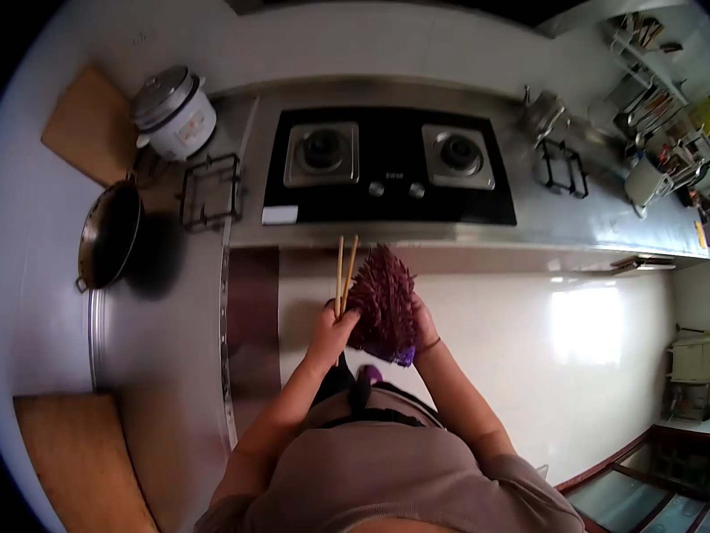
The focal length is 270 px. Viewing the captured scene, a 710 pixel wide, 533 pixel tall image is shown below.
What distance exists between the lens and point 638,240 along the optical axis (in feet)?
2.298

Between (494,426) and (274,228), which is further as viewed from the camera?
(274,228)

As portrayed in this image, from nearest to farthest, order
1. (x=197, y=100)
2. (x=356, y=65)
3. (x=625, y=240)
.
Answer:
(x=197, y=100)
(x=625, y=240)
(x=356, y=65)

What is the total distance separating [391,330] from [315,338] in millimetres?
124

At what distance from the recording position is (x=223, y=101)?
2.749 ft

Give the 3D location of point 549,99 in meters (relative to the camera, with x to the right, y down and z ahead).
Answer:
(0.646, -0.594, 0.627)

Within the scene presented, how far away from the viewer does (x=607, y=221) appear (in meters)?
0.695

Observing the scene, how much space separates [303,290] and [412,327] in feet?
3.081

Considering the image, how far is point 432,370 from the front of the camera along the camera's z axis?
424mm

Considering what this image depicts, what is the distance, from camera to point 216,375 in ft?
2.079

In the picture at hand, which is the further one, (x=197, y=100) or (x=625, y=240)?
(x=625, y=240)

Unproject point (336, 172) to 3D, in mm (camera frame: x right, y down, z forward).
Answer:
(-53, -257, 719)

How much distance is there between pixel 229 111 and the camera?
81.9 centimetres

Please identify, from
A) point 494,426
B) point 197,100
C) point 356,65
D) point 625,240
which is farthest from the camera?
point 356,65

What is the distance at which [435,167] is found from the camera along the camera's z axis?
72.6 centimetres

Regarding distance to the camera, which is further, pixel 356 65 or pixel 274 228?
pixel 356 65

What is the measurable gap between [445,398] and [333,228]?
1.592 feet

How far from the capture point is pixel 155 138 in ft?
1.994

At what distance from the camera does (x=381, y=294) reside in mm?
435

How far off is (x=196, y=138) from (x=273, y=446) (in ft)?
2.846

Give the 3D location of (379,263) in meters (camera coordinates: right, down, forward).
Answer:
(0.039, -0.004, 0.436)

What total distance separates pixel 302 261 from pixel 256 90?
0.812 m

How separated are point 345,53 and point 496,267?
1.787 meters
